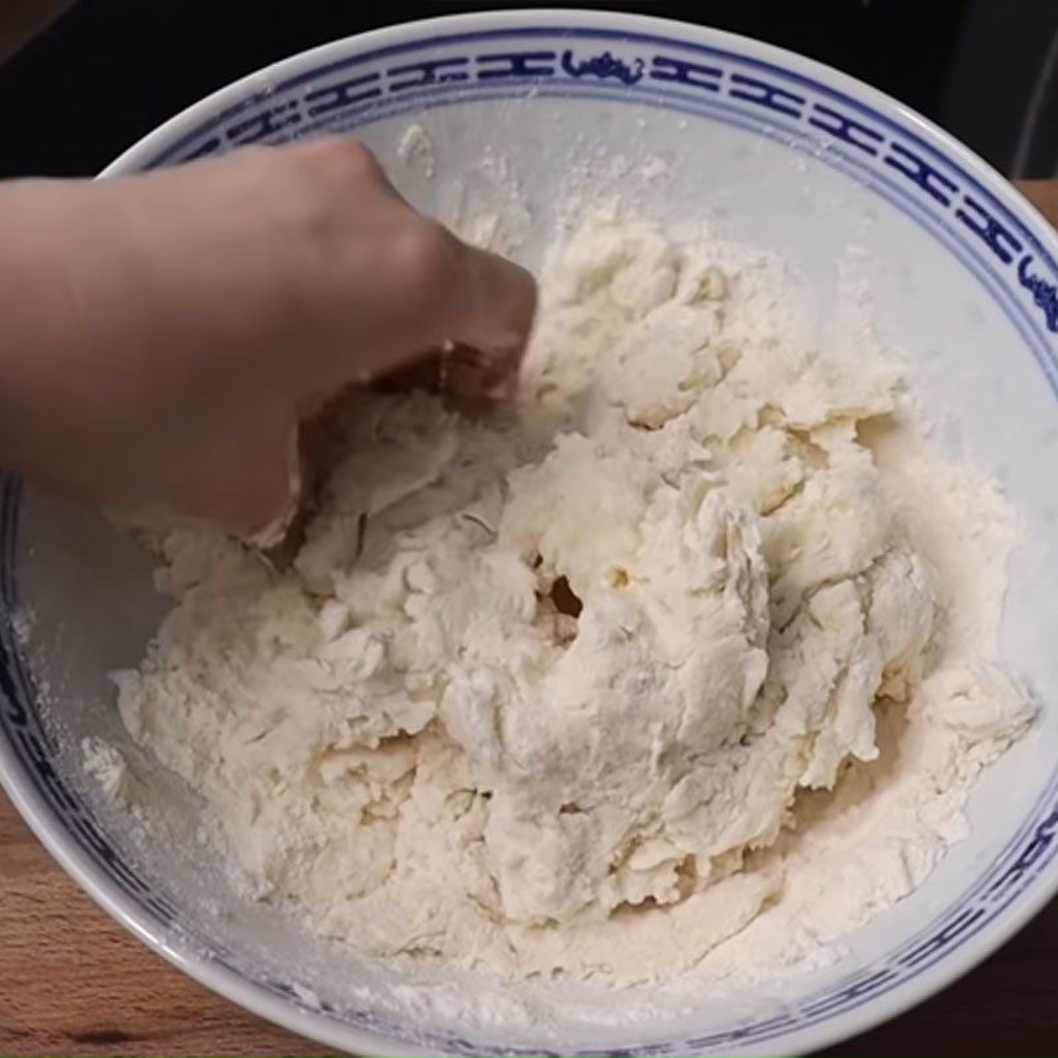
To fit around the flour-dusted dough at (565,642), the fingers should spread 21 cm.
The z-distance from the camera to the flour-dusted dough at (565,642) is 59 cm.
